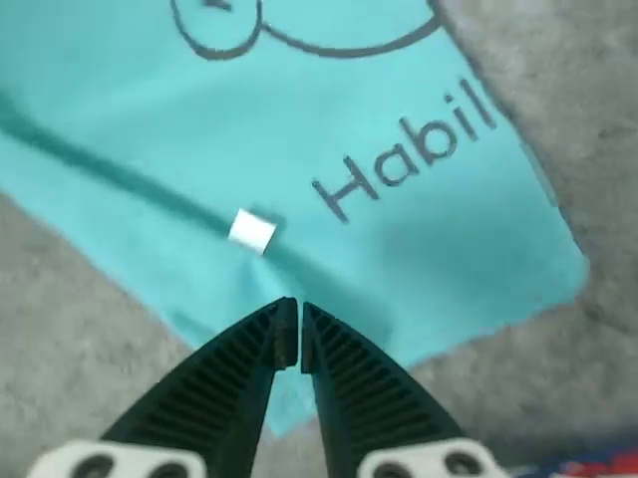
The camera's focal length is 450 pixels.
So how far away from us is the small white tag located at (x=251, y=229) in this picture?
16.7 cm.
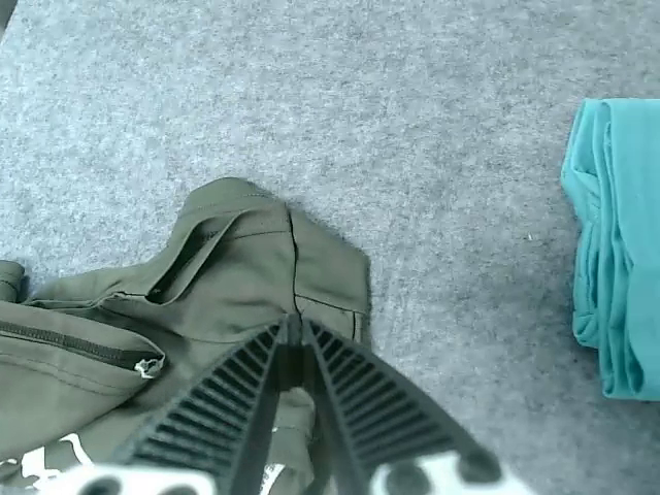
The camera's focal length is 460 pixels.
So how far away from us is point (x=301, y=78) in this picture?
31.5 cm.
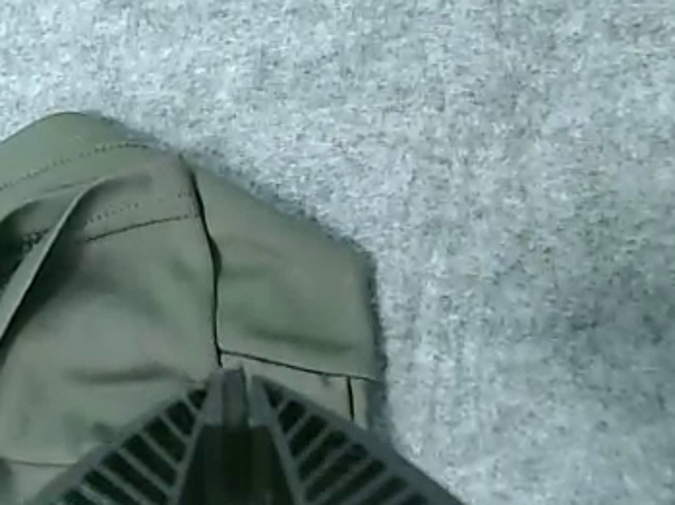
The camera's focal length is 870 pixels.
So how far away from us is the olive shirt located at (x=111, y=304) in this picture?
24.3 cm.
